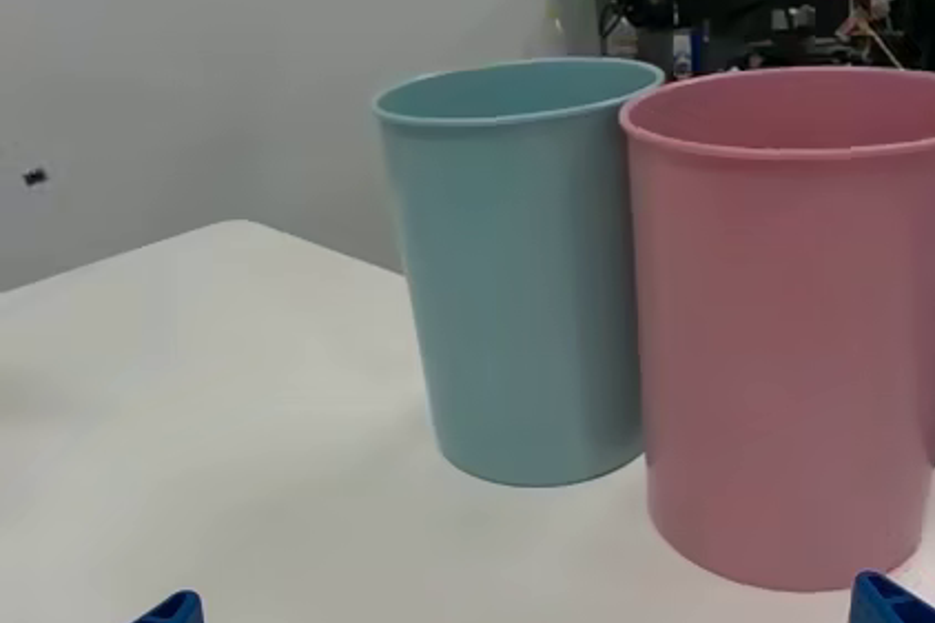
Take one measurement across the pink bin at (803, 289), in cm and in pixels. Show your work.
True size ≈ 26.5 cm
Edge pixels: (810, 69), (810, 588)
Size in the image = 588 − 69 = 519 px
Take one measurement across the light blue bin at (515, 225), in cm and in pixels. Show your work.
True size ≈ 26.5 cm
Edge pixels: (518, 63), (518, 484)
Size in the image = 484 − 63 = 421 px
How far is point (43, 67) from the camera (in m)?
1.317
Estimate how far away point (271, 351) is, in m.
0.720
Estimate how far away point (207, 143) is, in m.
1.527
